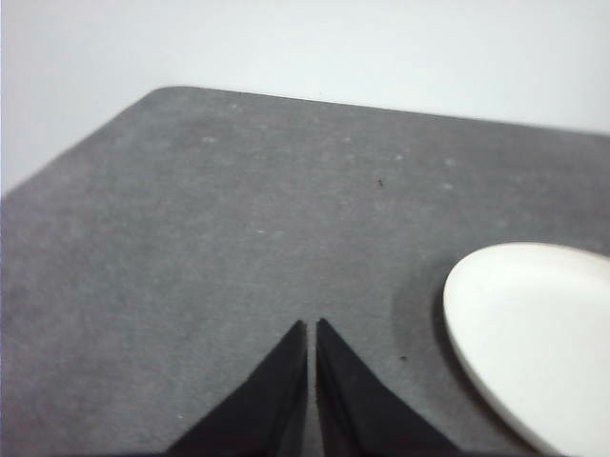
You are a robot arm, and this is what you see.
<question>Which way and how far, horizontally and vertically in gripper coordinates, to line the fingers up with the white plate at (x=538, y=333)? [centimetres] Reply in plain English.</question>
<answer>You'd move 16 cm right and 10 cm down.</answer>
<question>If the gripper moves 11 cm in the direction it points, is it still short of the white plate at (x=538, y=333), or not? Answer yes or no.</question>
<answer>yes</answer>
